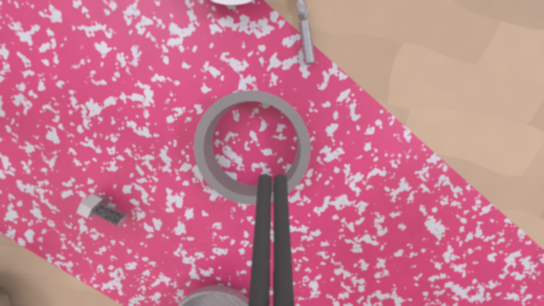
The bolt at <101, 210> is how far from the camera? -> 188 millimetres.
What's the camera depth reading for point <230, 47>? -> 169 millimetres.
camera to point <227, 77> distance pls -> 174 millimetres.
So how far is point <217, 234> from the bolt at <101, 210>? -> 105 millimetres.
